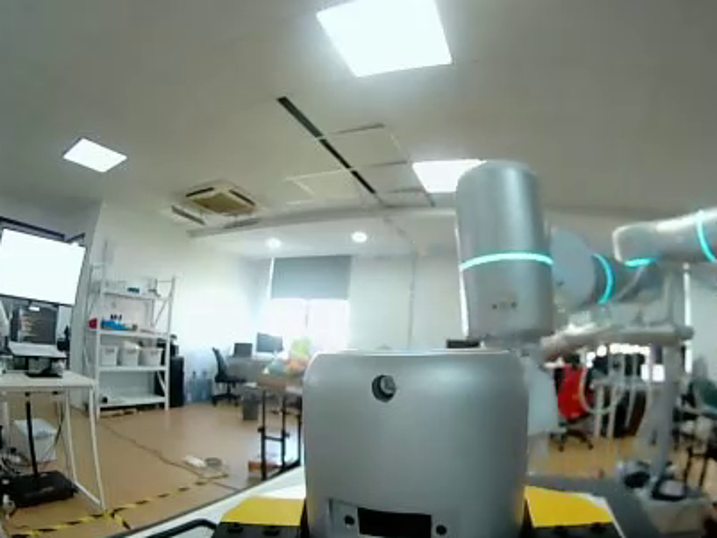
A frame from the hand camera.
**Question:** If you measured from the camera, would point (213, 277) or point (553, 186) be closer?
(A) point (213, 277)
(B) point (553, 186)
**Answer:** B

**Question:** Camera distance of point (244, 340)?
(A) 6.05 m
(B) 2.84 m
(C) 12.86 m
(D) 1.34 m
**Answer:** A

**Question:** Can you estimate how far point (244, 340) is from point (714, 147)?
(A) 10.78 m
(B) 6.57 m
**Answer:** B

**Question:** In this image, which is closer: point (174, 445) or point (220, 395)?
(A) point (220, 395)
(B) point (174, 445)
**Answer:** B

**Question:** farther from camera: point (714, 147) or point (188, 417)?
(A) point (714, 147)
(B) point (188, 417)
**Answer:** B

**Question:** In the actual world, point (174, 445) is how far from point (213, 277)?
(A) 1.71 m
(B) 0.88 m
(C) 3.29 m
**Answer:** C

